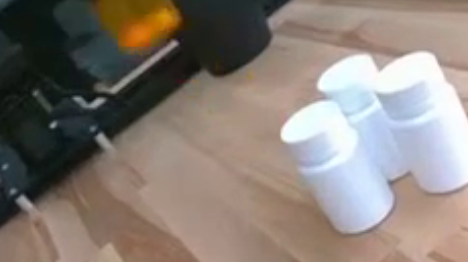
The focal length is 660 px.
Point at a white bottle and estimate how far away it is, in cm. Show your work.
Pixel: (342, 175)
Edge pixels: (301, 109), (373, 225)
Span in pixels = sqrt((373 - 301)^2 + (225 - 109)^2) = 137 px
Real span ≈ 7.8 cm
Distance from the camera = focal length * real span / span in pixels = 660 * 7.8 / 137 = 37.6 cm
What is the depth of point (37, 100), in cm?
71.6
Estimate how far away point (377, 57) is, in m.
0.55
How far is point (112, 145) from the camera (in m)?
0.73
